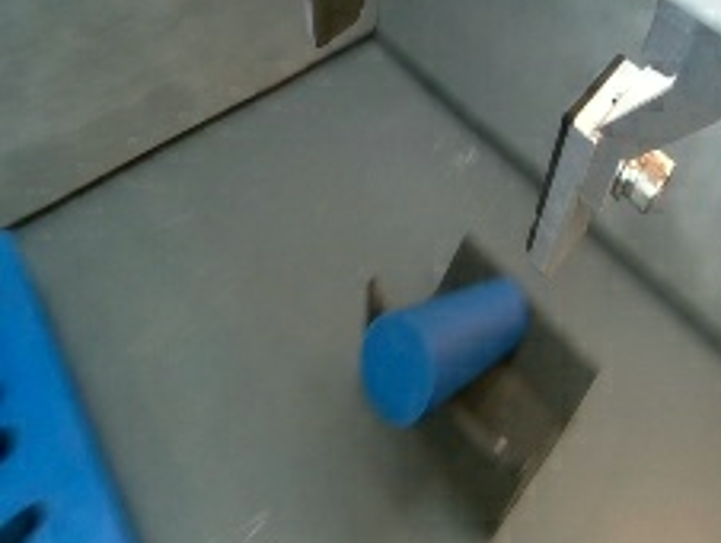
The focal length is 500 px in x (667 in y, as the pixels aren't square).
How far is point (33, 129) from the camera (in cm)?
40.0
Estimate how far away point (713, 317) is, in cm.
39.6
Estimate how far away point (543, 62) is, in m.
0.485
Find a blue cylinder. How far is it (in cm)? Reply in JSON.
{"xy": [419, 356], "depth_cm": 23.0}
